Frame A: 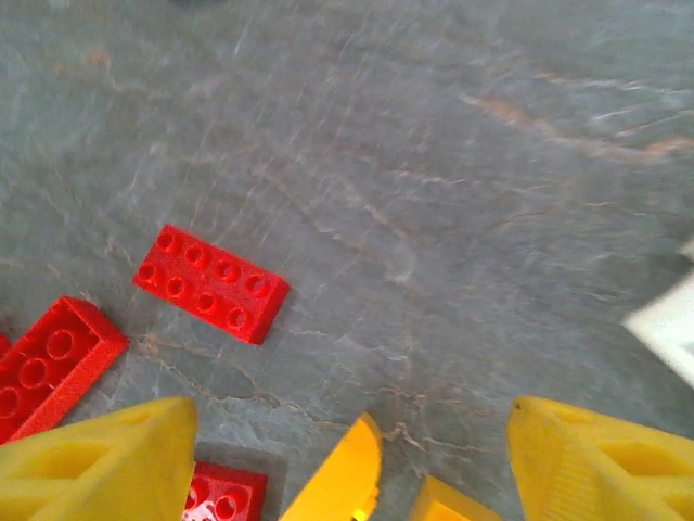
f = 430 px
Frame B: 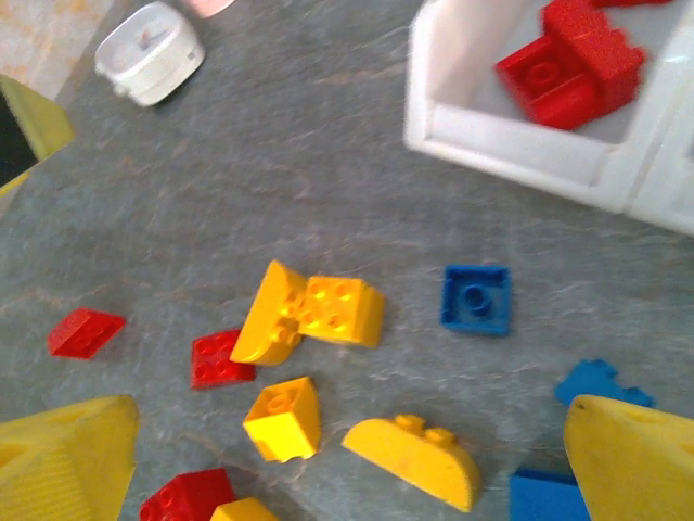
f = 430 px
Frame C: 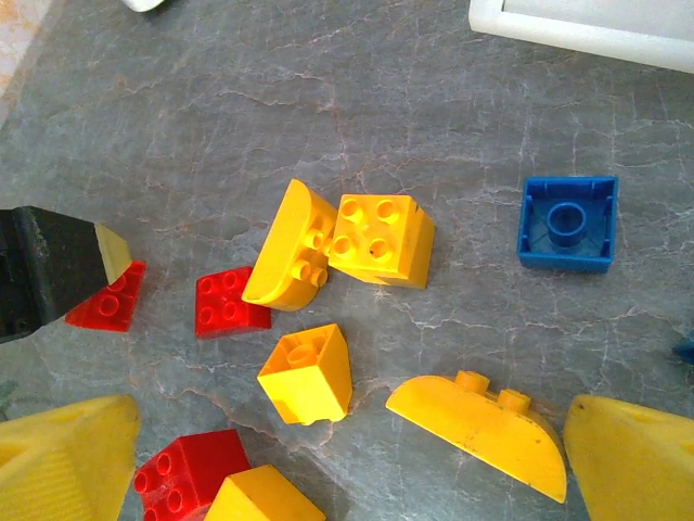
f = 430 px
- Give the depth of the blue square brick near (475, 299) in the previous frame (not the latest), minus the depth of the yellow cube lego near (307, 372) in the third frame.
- 3.8 cm
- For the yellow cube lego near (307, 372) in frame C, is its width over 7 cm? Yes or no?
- no
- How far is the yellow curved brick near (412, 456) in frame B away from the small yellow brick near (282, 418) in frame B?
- about 7.3 cm
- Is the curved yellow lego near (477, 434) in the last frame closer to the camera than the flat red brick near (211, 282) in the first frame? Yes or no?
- yes
